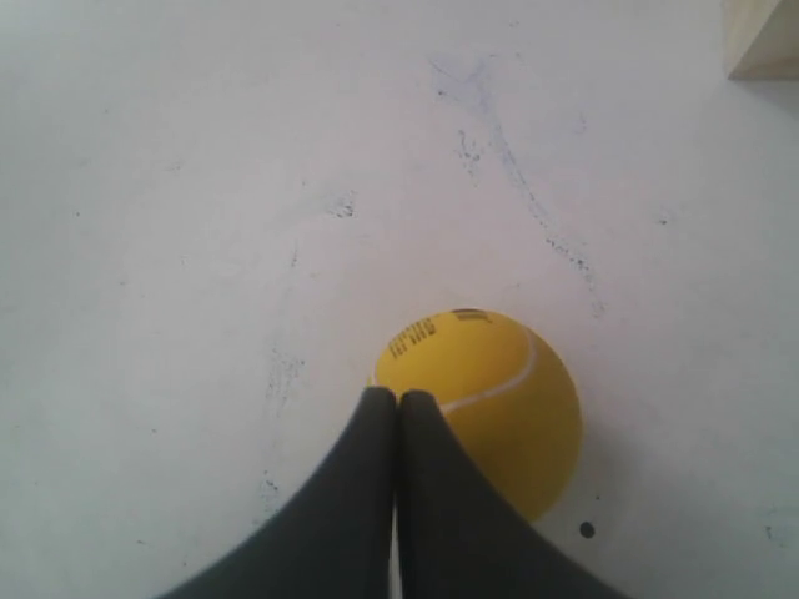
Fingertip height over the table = 3 inches
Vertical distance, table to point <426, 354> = 2 inches
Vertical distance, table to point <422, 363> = 2 inches
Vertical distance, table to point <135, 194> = 0 inches
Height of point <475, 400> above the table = 2 inches
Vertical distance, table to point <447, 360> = 2 inches
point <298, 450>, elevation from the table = 0 inches
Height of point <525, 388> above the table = 2 inches
